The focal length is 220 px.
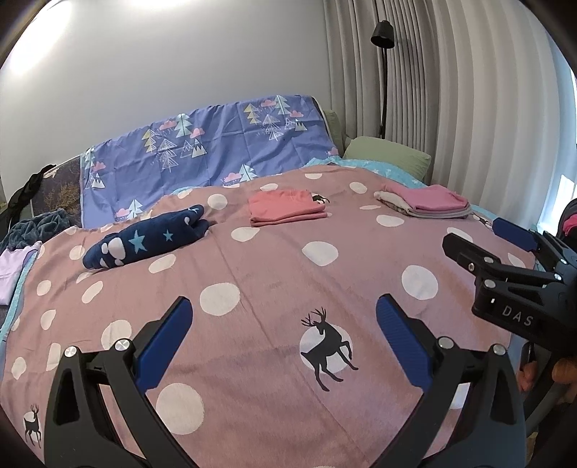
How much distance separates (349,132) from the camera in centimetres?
145.9

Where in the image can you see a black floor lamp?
[383,36]

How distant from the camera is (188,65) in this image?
3.088 feet

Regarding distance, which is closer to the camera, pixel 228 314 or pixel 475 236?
pixel 228 314

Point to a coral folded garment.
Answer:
(287, 207)

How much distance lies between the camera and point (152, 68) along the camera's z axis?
2.774 ft

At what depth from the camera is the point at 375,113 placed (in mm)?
1192

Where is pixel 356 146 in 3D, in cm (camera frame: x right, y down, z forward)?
(42.3, -53.4, 122.9)

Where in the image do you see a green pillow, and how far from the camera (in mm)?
(388, 157), 1002 mm

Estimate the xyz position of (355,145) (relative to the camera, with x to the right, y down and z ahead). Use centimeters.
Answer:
(42.3, -54.5, 123.3)

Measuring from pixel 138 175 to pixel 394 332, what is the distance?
119.8 centimetres

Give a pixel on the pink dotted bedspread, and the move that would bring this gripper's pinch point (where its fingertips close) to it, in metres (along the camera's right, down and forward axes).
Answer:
(274, 281), offset (-0.019, 0.040, 0.220)

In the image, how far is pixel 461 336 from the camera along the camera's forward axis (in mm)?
218

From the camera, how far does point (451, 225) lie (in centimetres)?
42.4

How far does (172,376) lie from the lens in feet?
0.695

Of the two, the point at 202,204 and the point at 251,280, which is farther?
the point at 202,204

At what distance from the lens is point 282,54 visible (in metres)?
1.154

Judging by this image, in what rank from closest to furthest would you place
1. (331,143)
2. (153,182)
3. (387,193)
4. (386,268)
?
1. (386,268)
2. (387,193)
3. (153,182)
4. (331,143)

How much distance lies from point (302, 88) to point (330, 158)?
660 millimetres

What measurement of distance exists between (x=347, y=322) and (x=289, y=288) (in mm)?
104

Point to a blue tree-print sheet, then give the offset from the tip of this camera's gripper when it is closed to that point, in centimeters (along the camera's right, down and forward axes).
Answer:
(213, 151), offset (-37.5, -46.1, 91.4)

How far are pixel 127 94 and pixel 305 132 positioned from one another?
111.1cm
